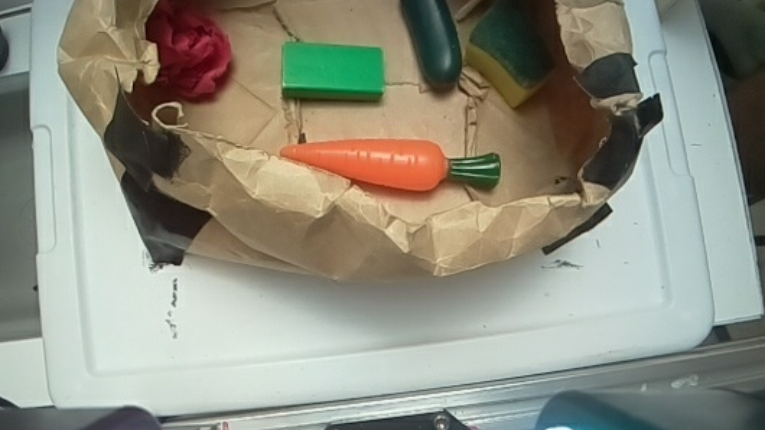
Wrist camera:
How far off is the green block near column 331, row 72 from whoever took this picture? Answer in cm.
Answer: approx. 28.3 cm
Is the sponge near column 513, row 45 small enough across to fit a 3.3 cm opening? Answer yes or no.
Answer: no
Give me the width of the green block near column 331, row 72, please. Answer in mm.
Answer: approx. 33 mm
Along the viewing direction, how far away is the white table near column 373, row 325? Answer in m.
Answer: approx. 0.280 m
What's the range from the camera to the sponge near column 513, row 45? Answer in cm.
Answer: approx. 26.8 cm
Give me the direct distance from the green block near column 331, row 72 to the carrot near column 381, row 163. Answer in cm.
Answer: approx. 6.4 cm
